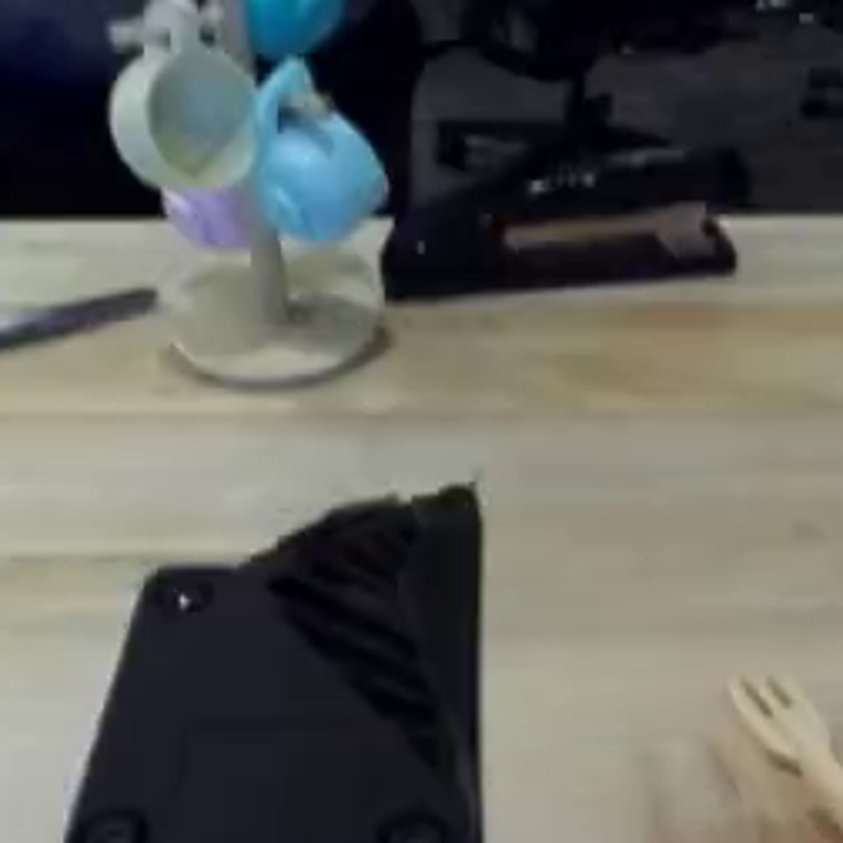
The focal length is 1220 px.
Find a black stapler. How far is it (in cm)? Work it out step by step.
Pixel: (583, 219)
Endpoints: (559, 163), (570, 286)
Apparent span = sqrt((570 - 559)**2 + (286 - 163)**2) = 123 px
Real span ~ 6.2 cm
Distance = focal length * real span / apparent span = 1220 * 6.2 / 123 = 61.5 cm
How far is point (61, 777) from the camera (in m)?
0.39
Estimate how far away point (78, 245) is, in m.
0.66
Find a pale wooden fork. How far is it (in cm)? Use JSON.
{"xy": [777, 714], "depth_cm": 41.1}
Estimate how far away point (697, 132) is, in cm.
268.0
